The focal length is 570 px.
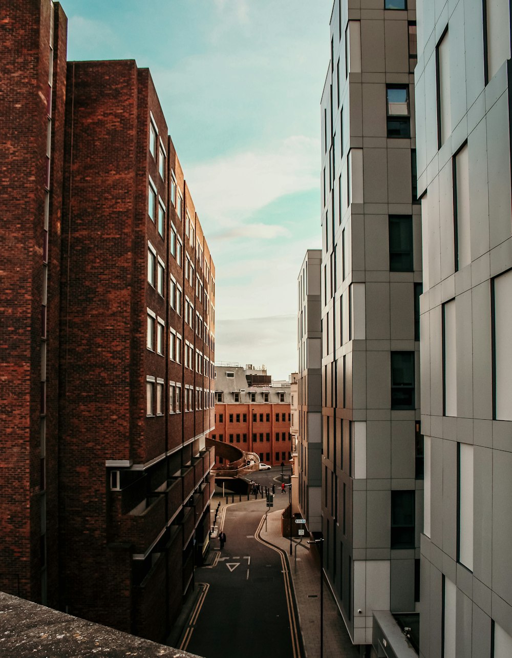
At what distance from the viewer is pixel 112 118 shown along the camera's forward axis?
1991 centimetres

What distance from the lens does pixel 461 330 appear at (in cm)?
1073

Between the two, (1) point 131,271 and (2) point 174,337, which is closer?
(1) point 131,271

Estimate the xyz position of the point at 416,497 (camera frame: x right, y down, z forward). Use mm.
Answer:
(6567, 6925, 23297)

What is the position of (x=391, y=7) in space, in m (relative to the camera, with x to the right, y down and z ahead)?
(6.07, -14.32, 25.34)

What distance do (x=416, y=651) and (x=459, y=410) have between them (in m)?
12.0

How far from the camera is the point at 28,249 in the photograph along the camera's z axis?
1628 cm

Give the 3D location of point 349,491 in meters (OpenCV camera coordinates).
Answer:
(3.99, 6.90, 24.09)

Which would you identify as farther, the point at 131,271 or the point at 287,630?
the point at 287,630

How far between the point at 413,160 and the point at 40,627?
2369cm

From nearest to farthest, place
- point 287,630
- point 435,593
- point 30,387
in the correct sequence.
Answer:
point 435,593 < point 30,387 < point 287,630

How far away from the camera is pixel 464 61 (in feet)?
35.2

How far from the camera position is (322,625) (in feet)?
78.4

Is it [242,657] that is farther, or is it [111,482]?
[242,657]

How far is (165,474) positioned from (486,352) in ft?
68.4

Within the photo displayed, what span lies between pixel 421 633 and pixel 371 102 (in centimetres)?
2068

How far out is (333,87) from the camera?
1191 inches

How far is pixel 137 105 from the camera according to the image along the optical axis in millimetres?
20938

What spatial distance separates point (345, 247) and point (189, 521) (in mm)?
17941

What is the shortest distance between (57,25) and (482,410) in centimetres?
1742

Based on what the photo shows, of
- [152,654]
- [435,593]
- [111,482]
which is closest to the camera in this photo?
[152,654]

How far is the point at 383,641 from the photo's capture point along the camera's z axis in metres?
20.5

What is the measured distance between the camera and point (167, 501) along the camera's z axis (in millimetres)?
24766
